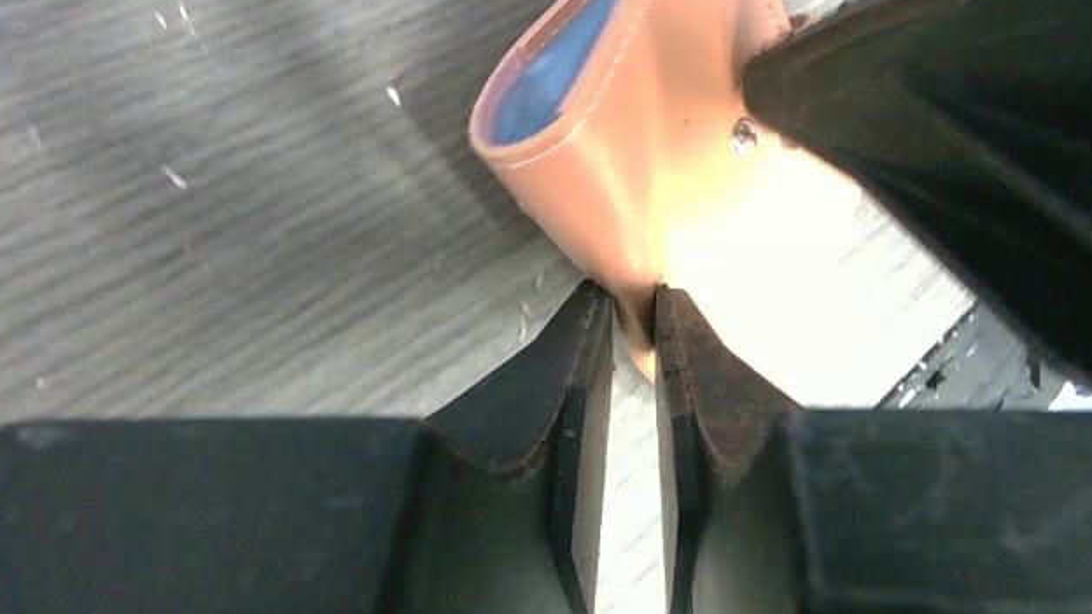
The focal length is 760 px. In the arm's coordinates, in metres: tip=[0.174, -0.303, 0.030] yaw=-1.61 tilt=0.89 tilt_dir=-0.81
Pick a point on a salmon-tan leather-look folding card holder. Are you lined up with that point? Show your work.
Salmon-tan leather-look folding card holder: pixel (671, 193)
Spot straight below the gripper: (625, 297)
Gap right in the image ≈ 0.001 m
Gap up in the image ≈ 0.023 m
Image right, in the arm's axes = (cos(yaw), sin(yaw)) = (cos(-1.61), sin(-1.61)) = (-0.039, -0.999)
Image up, in the arm's axes = (-sin(yaw), cos(yaw)) = (0.999, -0.039)
Move = gap right * image right + gap up * image up = 0.001 * (-0.039, -0.999) + 0.023 * (0.999, -0.039) = (0.023, -0.002) m
Target = tip + move = (0.174, -0.303) + (0.023, -0.002) = (0.197, -0.305) m
Length of the move = sqrt(0.023^2 + (-0.002)^2) = 0.023 m
Lined up (within 0.02 m)? 0.023 >= 0.02, so no
